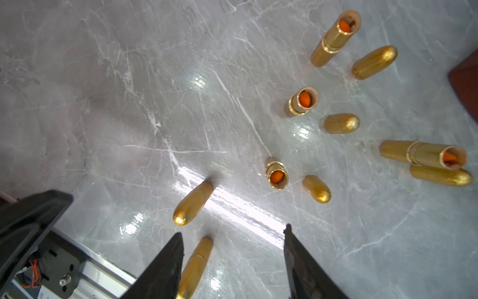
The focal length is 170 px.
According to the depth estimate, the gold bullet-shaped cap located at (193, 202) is 153 mm from the camera.
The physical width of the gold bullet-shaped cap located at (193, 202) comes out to 18 mm.
